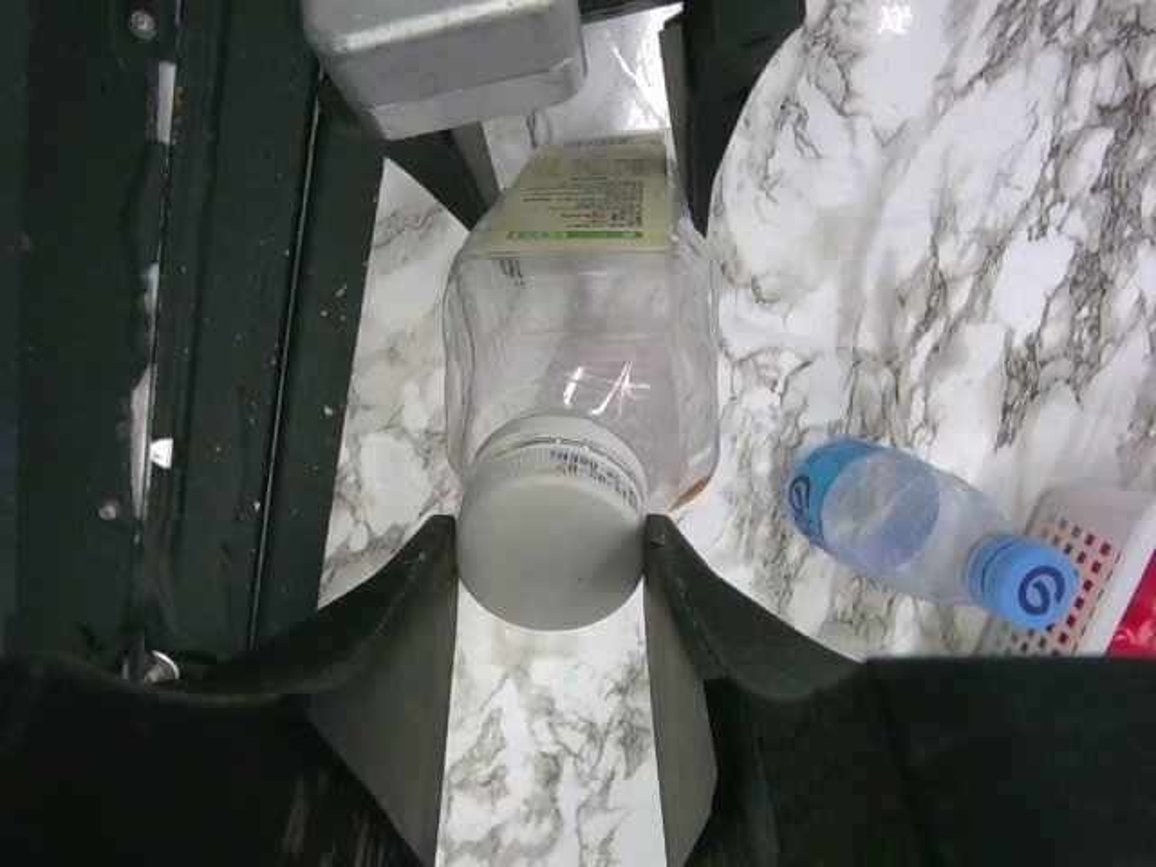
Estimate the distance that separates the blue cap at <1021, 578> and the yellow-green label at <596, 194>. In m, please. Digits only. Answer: 0.204
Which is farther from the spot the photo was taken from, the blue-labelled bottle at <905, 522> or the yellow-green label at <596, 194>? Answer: blue-labelled bottle
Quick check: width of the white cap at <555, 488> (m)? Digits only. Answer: 0.035
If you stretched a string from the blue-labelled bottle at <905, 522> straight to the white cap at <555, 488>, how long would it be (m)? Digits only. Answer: 0.225
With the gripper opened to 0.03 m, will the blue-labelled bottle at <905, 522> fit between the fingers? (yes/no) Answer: No.
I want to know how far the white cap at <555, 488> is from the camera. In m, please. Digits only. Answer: 0.131
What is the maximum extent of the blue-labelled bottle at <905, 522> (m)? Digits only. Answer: 0.143
